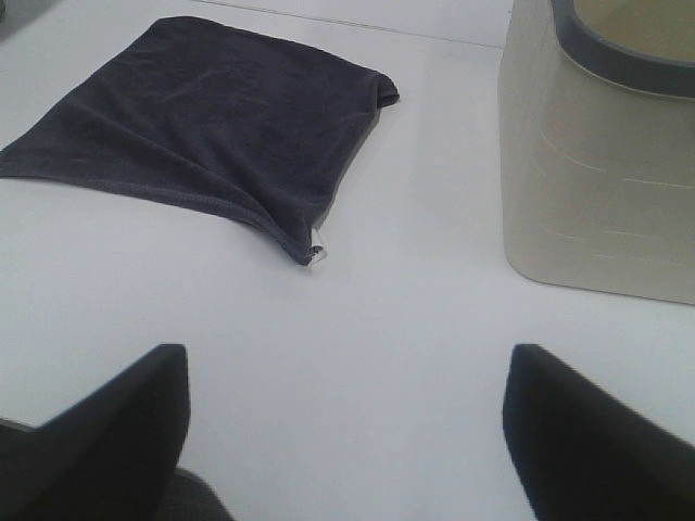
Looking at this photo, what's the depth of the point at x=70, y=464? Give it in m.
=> roughly 0.072 meters
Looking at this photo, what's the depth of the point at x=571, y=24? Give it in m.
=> roughly 0.289 meters
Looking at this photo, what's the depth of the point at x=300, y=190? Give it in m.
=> roughly 0.500 meters
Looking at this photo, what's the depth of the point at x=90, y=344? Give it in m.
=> roughly 0.401 meters
